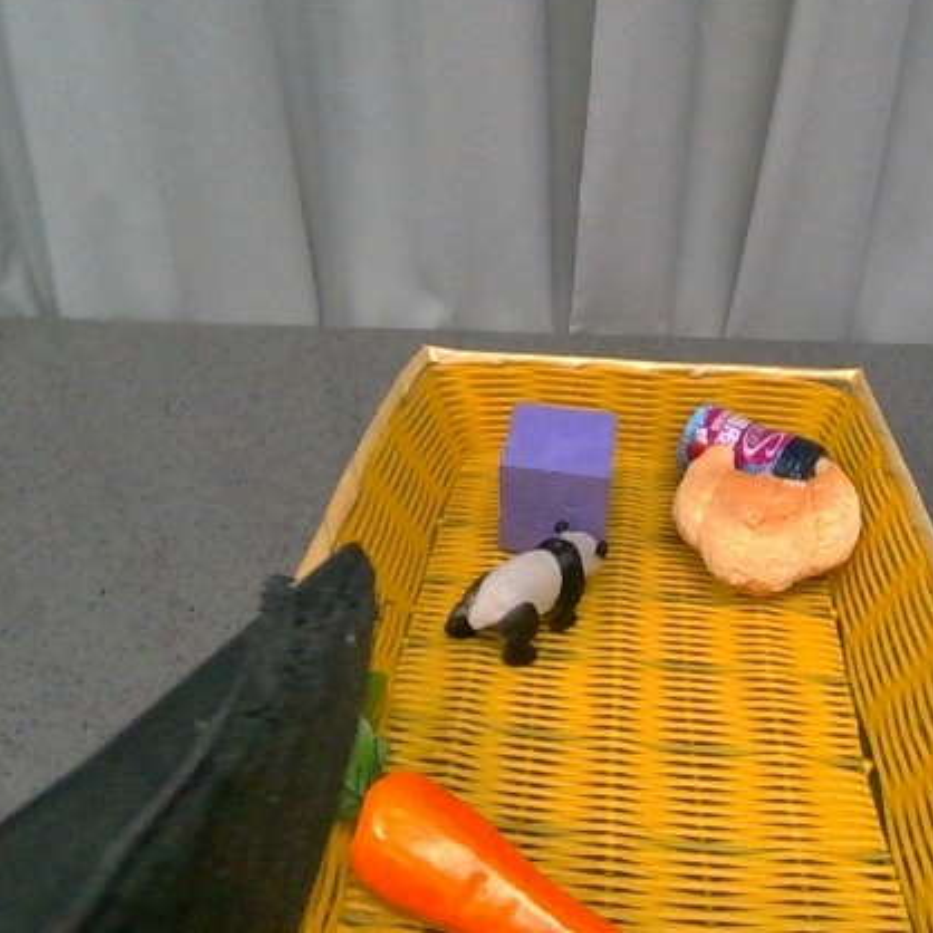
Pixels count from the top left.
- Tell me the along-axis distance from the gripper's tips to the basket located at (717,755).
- 18.4 centimeters.
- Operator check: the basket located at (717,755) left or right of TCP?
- Right.
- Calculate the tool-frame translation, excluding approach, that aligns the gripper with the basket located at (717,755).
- 4.0 centimeters right; 26.0 centimeters down.
